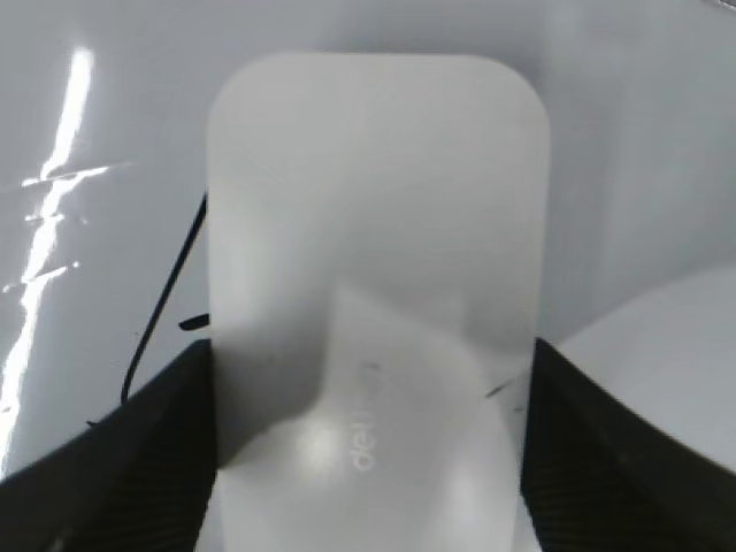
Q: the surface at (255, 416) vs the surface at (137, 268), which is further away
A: the surface at (137, 268)
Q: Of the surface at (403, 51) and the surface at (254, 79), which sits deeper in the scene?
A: the surface at (403, 51)
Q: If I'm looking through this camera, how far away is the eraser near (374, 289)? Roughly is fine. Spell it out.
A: four inches
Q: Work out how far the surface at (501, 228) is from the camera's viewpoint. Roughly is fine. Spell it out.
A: four inches
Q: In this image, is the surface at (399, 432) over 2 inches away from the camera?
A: yes
